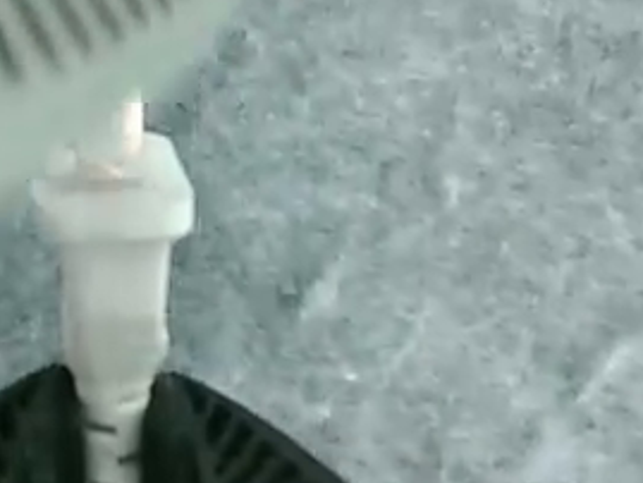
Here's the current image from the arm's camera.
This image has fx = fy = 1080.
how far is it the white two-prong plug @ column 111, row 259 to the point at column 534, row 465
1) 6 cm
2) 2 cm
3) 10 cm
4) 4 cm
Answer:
3)
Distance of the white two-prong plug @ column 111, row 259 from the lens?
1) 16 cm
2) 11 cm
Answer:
2)
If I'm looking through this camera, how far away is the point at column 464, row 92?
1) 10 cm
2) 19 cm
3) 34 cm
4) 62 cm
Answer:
2)
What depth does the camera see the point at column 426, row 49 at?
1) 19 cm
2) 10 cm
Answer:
1)
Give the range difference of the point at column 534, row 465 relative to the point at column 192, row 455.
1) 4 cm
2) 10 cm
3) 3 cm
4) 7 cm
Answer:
4)
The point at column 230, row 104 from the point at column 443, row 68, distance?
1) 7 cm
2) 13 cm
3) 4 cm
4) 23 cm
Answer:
3)
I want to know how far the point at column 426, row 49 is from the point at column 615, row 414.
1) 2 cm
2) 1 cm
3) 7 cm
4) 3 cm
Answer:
3)
